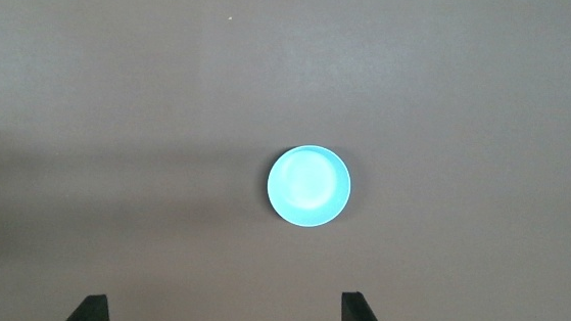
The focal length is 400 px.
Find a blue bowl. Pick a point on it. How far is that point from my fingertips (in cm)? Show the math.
Where the fingertips would meet: pixel (225, 299), depth ≈ 16.4 cm
Blue bowl: pixel (307, 185), depth ≈ 60.9 cm
Forward = object depth - fingertip depth = 60.9 - 16.4 = 44.5 cm
Right of the fingertips ≈ 9.7 cm
Down from the fingertips ≈ -1.4 cm
Distance = √(forward² + right² + down²) = √(44.5² + 9.7² + (-1.4)²) = 45.6 cm
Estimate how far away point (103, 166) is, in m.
0.630
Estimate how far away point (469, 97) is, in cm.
59.5
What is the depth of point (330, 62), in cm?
59.5
